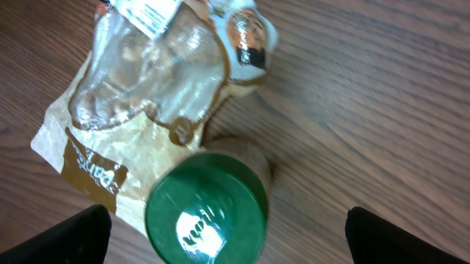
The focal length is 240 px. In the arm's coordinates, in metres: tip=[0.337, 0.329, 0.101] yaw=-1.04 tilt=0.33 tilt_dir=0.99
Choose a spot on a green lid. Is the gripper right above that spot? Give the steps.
Green lid: pixel (206, 210)
Going straight down, the gripper lands at: (239, 196)
Gap right in the picture ≈ -0.016 m
Gap up in the picture ≈ -0.008 m
Picture right, in the arm's axes = (cos(yaw), sin(yaw)) = (cos(-1.04), sin(-1.04)) = (0.506, -0.862)
Picture up, in the arm's axes = (-sin(yaw), cos(yaw)) = (0.862, 0.506)
Move = gap right · picture right + gap up · picture up = -0.016 · (0.506, -0.862) + (-0.008) · (0.862, 0.506) = (-0.015, 0.010) m
Goal = tip + move = (0.337, 0.329) + (-0.015, 0.010) = (0.322, 0.339) m
Length of the move = √((-0.015)² + 0.010²) = 0.018 m
Lined up (within 0.02 m)? 0.018 < 0.02, so yes
